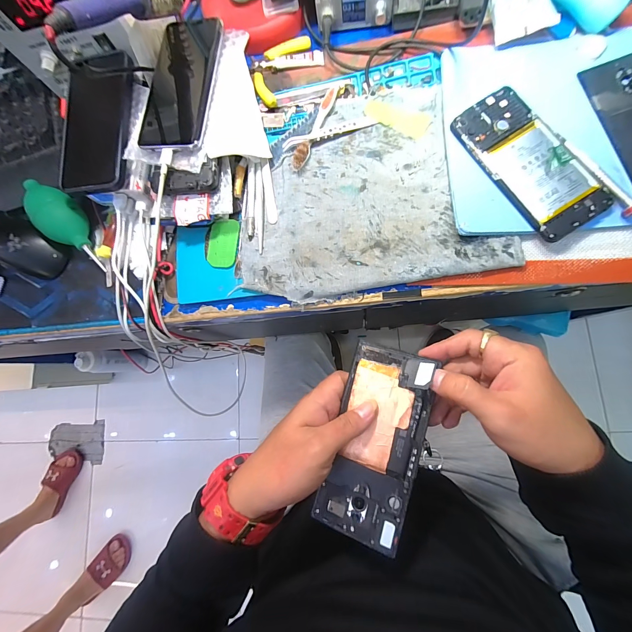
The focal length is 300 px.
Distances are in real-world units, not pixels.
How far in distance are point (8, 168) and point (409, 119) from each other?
507mm

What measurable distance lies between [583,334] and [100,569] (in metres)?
1.87

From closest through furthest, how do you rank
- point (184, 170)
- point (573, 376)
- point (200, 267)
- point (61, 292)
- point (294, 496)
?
point (294, 496) → point (184, 170) → point (200, 267) → point (61, 292) → point (573, 376)

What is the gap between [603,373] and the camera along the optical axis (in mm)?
1134

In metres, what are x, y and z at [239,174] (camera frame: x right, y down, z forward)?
(-0.088, -0.162, 0.347)

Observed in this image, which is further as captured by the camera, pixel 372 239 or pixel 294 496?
pixel 372 239

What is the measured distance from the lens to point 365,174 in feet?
1.11

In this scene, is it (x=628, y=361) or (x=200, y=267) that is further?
(x=628, y=361)

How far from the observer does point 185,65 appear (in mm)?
369

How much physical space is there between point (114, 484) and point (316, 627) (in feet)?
4.65

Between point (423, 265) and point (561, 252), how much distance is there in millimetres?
130

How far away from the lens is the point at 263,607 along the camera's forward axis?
0.25 meters

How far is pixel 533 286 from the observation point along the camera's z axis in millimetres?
307

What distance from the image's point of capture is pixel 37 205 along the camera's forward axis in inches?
14.16

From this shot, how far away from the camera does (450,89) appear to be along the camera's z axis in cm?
32.4

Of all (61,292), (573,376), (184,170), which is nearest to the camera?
(184,170)

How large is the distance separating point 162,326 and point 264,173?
0.22 metres

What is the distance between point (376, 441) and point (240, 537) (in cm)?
13.2

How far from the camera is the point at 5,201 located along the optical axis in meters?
0.40

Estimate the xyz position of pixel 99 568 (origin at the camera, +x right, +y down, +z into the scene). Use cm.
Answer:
(-78.0, 90.8, 108.1)

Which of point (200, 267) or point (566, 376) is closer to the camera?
point (200, 267)

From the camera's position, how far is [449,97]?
0.32 m

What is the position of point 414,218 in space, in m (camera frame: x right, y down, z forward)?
(0.105, -0.104, 0.320)
